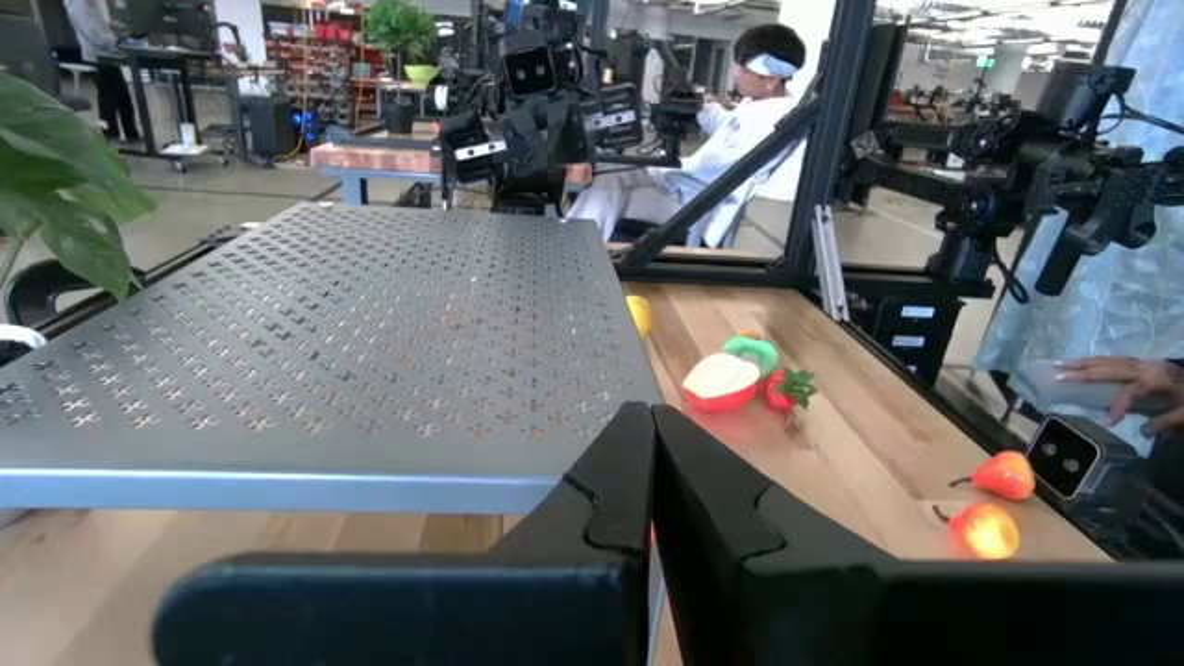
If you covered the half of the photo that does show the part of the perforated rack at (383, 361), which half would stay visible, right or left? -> right
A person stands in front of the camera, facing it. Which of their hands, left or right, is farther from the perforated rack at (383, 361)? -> left
